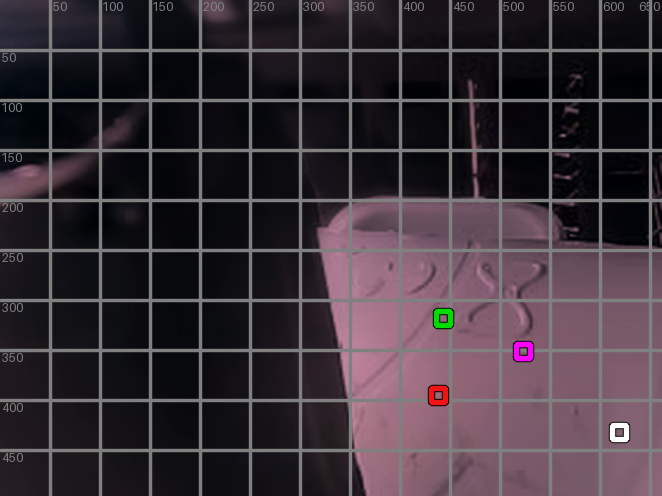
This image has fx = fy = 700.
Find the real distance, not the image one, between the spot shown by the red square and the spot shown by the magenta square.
My estimate is 0.5 inches.
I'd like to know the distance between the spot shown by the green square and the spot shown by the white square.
Roughly 1.1 inches.
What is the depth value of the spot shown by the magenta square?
It's about 3.7 inches away.
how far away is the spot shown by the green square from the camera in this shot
I'd estimate 3.9 inches.
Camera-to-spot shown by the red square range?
3.7 inches from the camera.
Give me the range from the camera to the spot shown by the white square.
I'd say 3.3 inches.
